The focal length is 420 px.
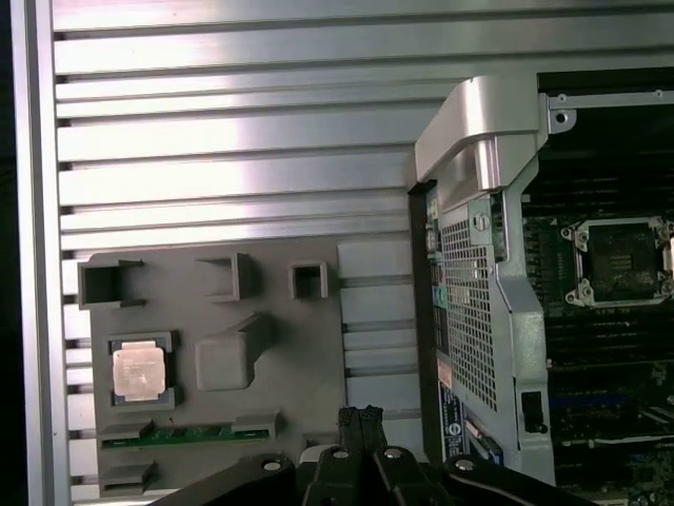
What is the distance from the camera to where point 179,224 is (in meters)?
0.373

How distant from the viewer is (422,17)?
37.7 cm

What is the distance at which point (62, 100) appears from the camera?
1.233 ft

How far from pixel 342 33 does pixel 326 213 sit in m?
0.165

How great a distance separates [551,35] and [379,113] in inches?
6.81

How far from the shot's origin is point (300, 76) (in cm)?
37.6

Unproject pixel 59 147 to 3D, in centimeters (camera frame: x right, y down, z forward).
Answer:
(-24.9, -10.1, 37.3)

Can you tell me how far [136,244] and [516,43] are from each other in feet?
1.274

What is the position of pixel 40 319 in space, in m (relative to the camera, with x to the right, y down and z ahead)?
(-0.264, 0.055, 0.369)

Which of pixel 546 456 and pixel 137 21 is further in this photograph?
pixel 137 21

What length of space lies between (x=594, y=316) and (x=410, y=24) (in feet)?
1.001

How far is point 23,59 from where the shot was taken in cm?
37.4

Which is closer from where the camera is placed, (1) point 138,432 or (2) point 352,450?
(2) point 352,450

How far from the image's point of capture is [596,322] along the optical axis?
354 mm

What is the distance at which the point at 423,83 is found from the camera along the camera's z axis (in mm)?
376

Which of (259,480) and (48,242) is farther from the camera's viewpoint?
(48,242)

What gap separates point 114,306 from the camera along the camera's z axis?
1.064ft

